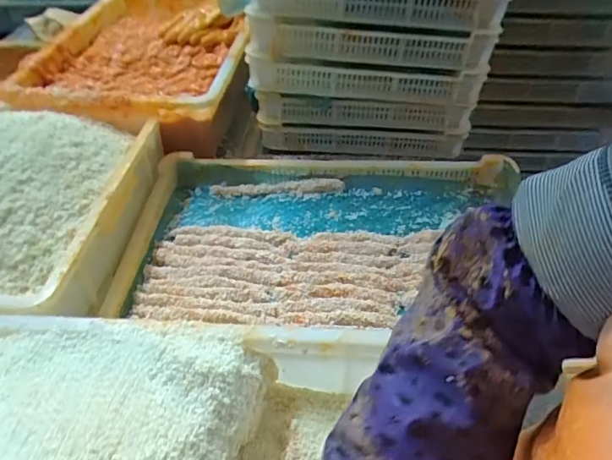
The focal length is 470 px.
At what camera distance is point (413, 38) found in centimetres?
73.1

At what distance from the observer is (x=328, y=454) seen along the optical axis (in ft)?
1.105

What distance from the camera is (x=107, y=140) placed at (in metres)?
0.810

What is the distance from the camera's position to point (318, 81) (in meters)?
0.790

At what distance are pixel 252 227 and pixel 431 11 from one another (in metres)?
0.432

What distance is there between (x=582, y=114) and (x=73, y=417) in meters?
1.044

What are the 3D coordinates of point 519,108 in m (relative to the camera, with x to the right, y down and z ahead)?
(0.440, -0.250, 0.977)

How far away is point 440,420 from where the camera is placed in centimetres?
29.2

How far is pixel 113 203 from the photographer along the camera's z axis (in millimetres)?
701

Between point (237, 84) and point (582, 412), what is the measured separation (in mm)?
947

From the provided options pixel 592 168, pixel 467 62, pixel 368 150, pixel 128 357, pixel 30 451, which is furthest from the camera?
pixel 368 150

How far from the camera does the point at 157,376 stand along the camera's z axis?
448 millimetres

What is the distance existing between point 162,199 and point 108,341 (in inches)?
15.73

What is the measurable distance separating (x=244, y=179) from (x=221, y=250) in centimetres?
17.3

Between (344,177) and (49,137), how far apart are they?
0.477m

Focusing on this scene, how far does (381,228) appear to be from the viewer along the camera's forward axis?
752 mm

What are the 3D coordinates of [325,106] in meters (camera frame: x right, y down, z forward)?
(0.036, -0.222, 0.857)

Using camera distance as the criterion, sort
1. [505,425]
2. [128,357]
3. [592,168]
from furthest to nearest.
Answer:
1. [128,357]
2. [505,425]
3. [592,168]

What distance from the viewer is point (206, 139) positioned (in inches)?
38.76

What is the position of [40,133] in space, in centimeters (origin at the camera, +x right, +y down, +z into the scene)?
(-41.3, -15.1, 74.0)

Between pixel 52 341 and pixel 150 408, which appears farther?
pixel 52 341

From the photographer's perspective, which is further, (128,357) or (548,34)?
(548,34)
